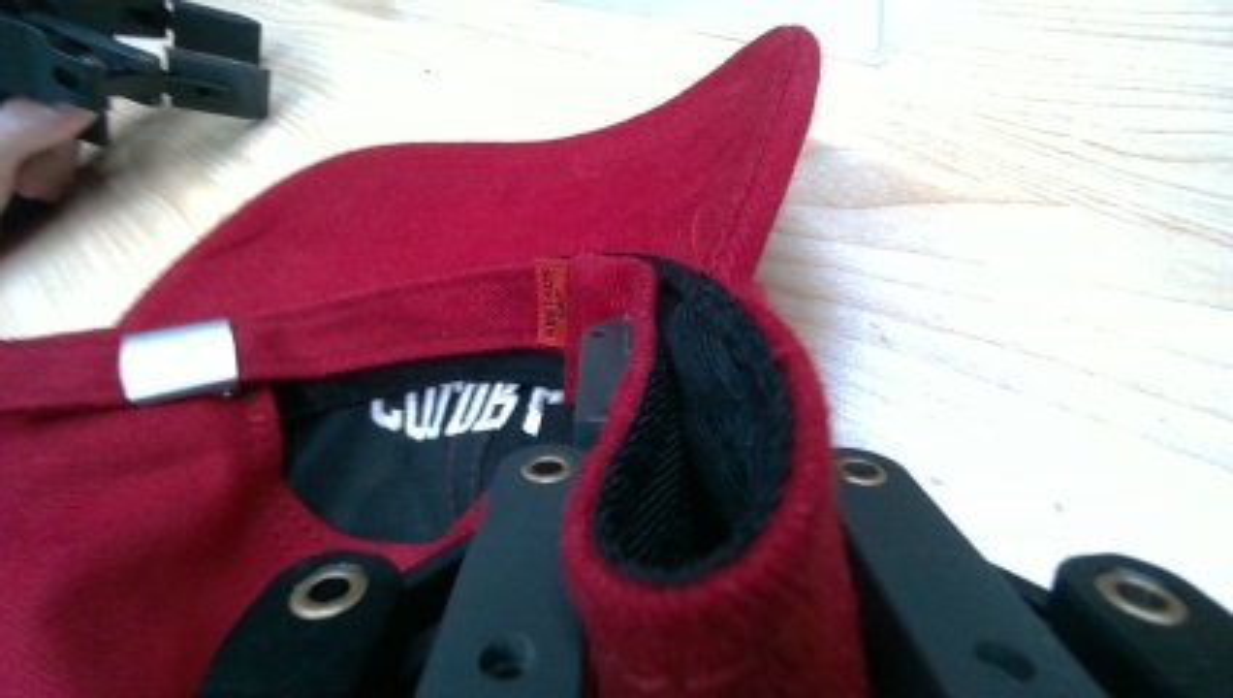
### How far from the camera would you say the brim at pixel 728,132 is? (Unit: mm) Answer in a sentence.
The camera sees the brim at pixel 728,132 at a depth of 175 mm.

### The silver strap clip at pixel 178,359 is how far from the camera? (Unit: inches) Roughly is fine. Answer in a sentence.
The silver strap clip at pixel 178,359 has a depth from the camera of 7 in.

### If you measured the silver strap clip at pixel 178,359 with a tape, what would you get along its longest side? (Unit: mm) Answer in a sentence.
Taking its longest dimension, the silver strap clip at pixel 178,359 measures about 29 mm.

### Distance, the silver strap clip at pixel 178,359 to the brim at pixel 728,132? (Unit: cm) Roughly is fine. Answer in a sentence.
The direct distance between the silver strap clip at pixel 178,359 and the brim at pixel 728,132 works out to 16 cm.

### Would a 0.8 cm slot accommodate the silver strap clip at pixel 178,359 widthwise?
No.

